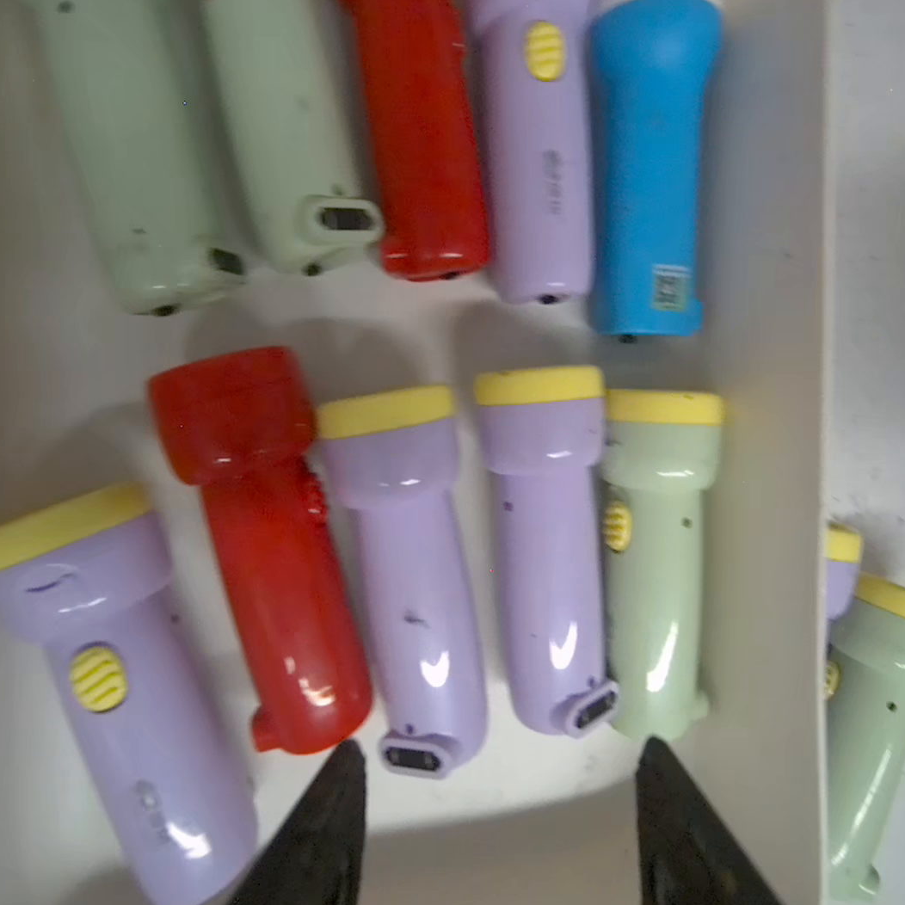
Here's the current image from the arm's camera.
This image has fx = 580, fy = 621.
> Knock the red flashlight at column 228, row 405 into the lilac flashlight at column 543, row 405: which way does the lilac flashlight at column 543, row 405 go on camera, left or right?
Right
> Which side edge of the image is the red flashlight at column 228, row 405 not nearer to than the lilac flashlight at column 543, row 405, right or left?
Right
